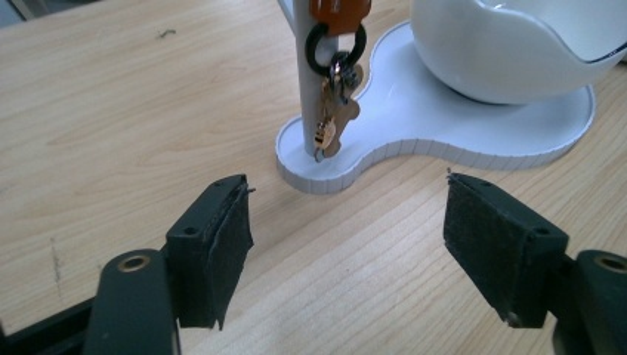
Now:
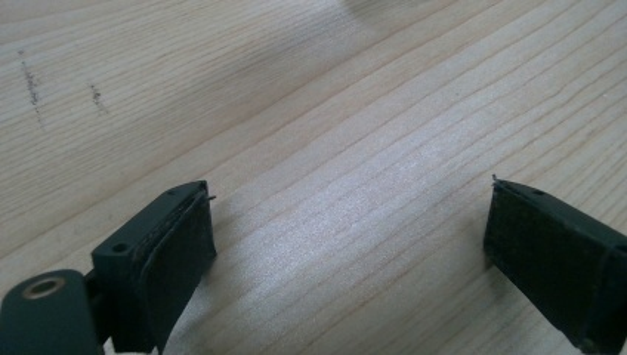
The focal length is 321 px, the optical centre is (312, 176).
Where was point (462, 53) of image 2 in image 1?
[354, 236]
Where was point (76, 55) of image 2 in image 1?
[90, 240]
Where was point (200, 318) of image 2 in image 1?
out of view
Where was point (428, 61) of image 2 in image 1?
[331, 243]
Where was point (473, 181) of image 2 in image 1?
[354, 338]
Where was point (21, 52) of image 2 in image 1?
[52, 239]
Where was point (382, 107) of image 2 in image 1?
[297, 280]
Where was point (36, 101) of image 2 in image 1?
[58, 279]
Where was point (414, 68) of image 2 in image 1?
[321, 249]
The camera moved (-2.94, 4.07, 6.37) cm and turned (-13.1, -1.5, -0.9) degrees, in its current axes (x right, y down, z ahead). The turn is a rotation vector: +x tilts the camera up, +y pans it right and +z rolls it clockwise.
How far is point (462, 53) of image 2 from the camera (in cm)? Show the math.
Match in image 1: (354, 236)
Lens distortion: small
Without the rotation = (354, 236) rotated by (13.1, 1.5, 0.9) degrees = (361, 163)
Parallax in y = 163 - 53 = 110 px
Pixels from centre = 163 - 176 = -13 px
Depth = (focal length * move down - pixels from centre * move ahead) / parallax = (321 * 4.07 - (-13) * 6.37) / 110 = (1306.47 - (-82.81)) / 110 = 1389.28 / 110 = 12.6 cm
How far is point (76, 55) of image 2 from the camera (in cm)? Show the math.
Match in image 1: (90, 240)
Lens distortion: small
Without the rotation = (90, 240) rotated by (13.1, 1.5, 0.9) degrees = (106, 162)
Parallax in y = 162 - 55 = 107 px
Pixels from centre = 162 - 176 = -14 px
Depth = (focal length * move down - pixels from centre * move ahead) / parallax = (321 * 4.07 - (-14) * 6.37) / 107 = (1306.47 - (-89.18)) / 107 = 1395.65 / 107 = 13.0 cm
